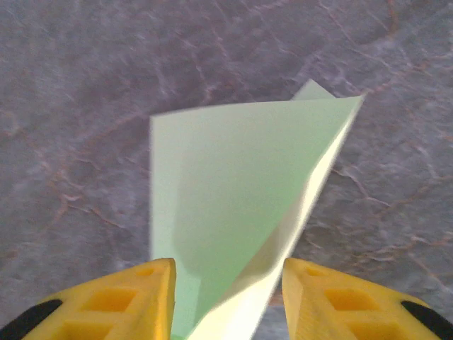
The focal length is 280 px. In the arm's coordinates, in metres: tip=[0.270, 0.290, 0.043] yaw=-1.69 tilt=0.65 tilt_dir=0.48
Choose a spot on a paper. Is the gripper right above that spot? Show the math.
Paper: at (235, 191)
Spot straight below the gripper: (253, 255)
Error right in the picture: about -0.007 m
Error up in the picture: about 0.027 m
Picture right, in the arm's axes = (cos(yaw), sin(yaw)) = (cos(-1.69), sin(-1.69)) = (-0.119, -0.993)
Picture up, in the arm's axes = (-sin(yaw), cos(yaw)) = (0.993, -0.119)
Move = error right * picture right + error up * picture up = -0.007 * (-0.119, -0.993) + 0.027 * (0.993, -0.119) = (0.028, 0.004) m
Target = tip + move = (0.270, 0.290) + (0.028, 0.004) = (0.298, 0.294) m
Distance to move = sqrt(0.028^2 + 0.004^2) = 0.028 m
Lined up (within 0.02 m)? 0.028 >= 0.02, so no
